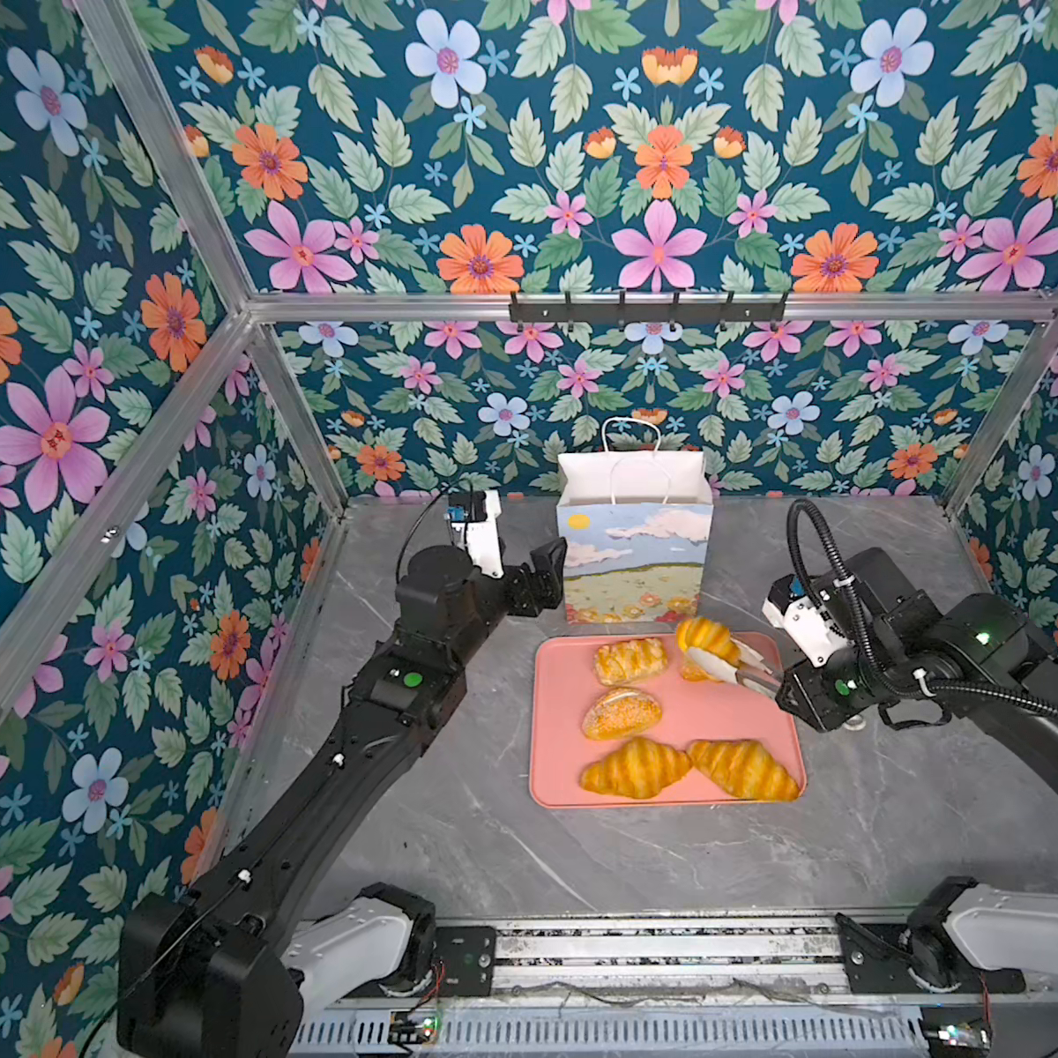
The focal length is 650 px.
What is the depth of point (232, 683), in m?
0.964
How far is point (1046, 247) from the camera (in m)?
0.891
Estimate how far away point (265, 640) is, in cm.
106.1
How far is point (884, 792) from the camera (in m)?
0.885
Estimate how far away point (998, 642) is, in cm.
45.9
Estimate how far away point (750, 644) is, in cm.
79.4
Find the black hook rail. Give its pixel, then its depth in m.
(622, 310), 0.940 m
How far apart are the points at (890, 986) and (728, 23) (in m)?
1.082
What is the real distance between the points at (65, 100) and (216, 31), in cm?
17.3
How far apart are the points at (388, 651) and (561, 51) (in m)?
0.677
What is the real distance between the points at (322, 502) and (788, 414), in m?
0.884
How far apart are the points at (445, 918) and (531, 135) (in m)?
0.972
